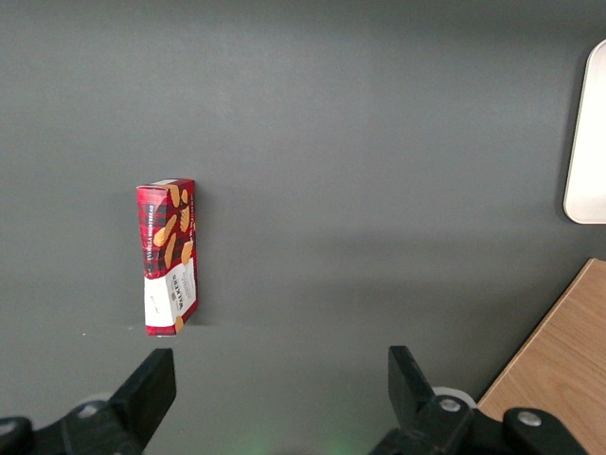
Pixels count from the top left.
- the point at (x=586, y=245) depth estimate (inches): 22
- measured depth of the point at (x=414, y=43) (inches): 19
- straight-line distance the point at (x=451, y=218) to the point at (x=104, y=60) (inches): 21
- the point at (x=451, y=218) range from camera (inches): 22
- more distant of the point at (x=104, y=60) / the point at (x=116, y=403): point at (x=104, y=60)
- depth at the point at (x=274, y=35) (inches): 19
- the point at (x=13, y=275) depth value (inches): 22
